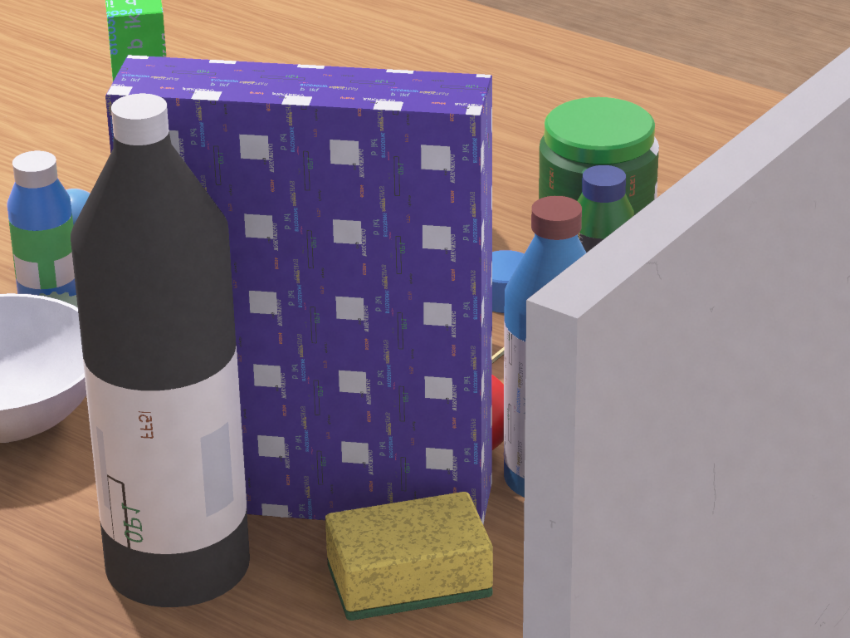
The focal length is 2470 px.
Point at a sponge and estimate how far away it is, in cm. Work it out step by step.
Location: (408, 556)
Edges: (329, 568), (490, 542)
Size in pixels = √((490 − 329)² + (568 − 542)²) = 163 px
True size ≈ 9.9 cm
Depth = focal length × true size ÷ size in pixels = 2470 × 9.9 ÷ 163 = 150.0 cm
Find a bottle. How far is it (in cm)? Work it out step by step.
Location: (41, 227)
Edges: (33, 151), (48, 294)
Size in pixels = √((48 − 33)² + (294 − 151)²) = 144 px
True size ≈ 10.2 cm
Depth = focal length × true size ÷ size in pixels = 2470 × 10.2 ÷ 144 = 175.0 cm
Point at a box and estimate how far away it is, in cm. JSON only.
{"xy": [347, 271], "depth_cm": 143.4}
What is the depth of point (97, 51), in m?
2.095
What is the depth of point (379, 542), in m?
1.452
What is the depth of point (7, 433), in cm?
157.2
